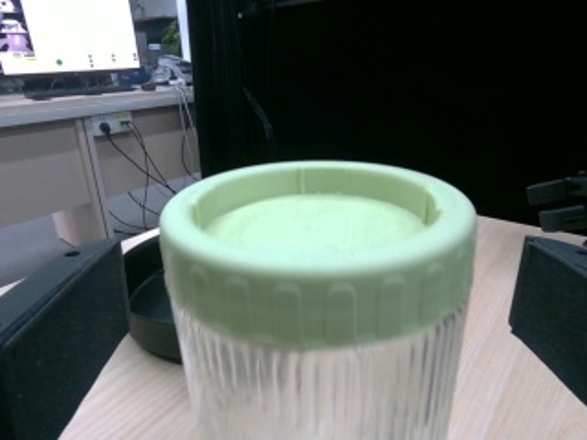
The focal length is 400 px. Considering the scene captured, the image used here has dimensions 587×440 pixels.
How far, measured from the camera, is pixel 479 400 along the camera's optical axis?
0.967 ft

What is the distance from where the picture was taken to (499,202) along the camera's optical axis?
1.066 metres

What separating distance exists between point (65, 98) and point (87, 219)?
1.735 feet

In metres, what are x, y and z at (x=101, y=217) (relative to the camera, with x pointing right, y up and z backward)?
(-0.840, 0.012, -1.722)

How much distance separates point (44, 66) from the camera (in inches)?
67.62

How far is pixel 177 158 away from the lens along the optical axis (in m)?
1.911

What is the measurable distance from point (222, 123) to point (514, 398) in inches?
58.60

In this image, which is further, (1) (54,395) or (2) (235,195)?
(2) (235,195)

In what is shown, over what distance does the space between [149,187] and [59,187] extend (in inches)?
18.69

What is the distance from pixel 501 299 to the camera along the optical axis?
1.359 ft

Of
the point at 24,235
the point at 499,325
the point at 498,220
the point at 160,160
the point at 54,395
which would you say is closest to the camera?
the point at 54,395

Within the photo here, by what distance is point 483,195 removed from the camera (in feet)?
3.585

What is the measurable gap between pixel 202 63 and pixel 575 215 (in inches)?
55.01

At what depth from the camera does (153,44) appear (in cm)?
538.8

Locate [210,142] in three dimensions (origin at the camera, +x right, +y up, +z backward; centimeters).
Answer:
(-34.5, 32.1, -163.5)

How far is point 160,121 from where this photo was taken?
1.793 m

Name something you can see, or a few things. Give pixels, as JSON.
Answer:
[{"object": "green lid", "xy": [318, 242]}]

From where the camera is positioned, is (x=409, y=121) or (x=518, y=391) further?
(x=409, y=121)
